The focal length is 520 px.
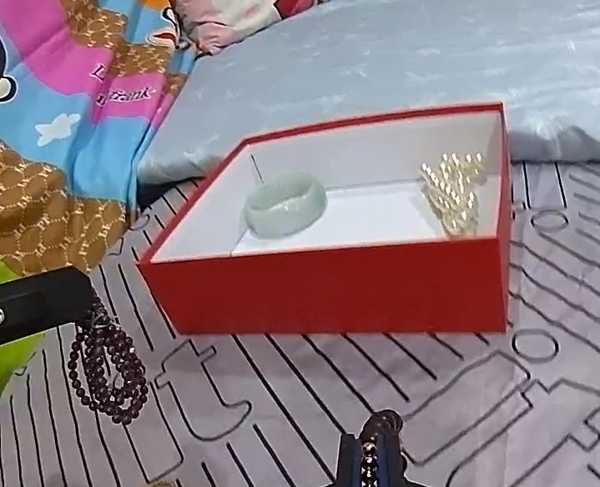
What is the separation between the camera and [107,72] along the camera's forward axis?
73.4 cm

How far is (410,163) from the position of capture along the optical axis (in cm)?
42.4

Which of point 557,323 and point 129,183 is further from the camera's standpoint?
point 129,183

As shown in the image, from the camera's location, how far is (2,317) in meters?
0.141

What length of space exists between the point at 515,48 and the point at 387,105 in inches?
7.71

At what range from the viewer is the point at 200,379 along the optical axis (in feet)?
1.046

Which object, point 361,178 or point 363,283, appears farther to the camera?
point 361,178

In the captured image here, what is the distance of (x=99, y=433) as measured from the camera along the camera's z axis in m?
0.309

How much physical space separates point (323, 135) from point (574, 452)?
1.058ft

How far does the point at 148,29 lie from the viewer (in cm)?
87.8

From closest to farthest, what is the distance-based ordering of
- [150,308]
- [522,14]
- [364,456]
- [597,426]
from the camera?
[364,456] → [597,426] → [150,308] → [522,14]

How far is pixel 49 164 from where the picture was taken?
57.8cm

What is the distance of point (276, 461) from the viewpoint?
0.252 m

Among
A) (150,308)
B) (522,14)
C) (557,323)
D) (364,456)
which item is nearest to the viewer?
(364,456)

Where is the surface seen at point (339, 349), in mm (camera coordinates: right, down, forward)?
(23, 62, 299)

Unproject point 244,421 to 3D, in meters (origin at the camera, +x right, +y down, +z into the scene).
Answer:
(-0.033, 0.099, 0.280)

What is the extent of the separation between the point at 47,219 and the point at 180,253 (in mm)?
289

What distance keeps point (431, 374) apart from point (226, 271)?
0.435 feet

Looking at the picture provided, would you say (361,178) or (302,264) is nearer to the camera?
(302,264)

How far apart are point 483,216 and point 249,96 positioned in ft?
1.288

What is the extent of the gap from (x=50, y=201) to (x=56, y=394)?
29.0 centimetres

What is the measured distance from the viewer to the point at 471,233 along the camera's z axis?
341 millimetres

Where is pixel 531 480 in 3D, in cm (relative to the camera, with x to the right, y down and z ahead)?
(10.2, 10.4, 19.5)
